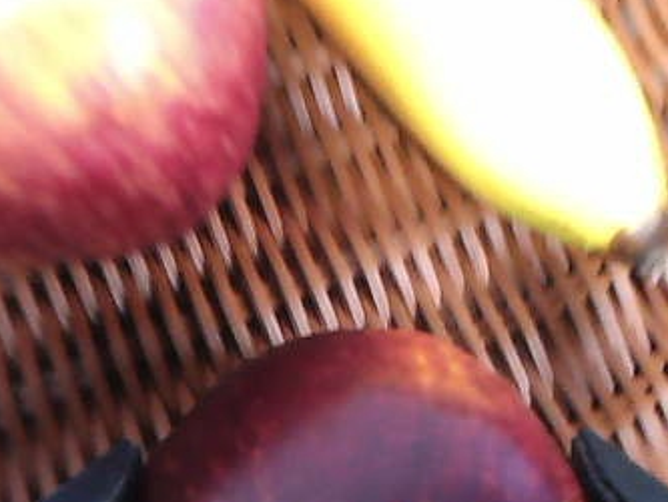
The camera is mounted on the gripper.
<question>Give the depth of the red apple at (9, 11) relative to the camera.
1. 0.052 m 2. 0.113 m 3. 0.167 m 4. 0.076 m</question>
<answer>2</answer>
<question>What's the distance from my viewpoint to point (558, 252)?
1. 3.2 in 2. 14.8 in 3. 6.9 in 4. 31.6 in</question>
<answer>3</answer>
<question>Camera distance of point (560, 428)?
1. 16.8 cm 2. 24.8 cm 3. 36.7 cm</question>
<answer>1</answer>
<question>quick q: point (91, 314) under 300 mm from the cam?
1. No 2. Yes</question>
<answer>2</answer>
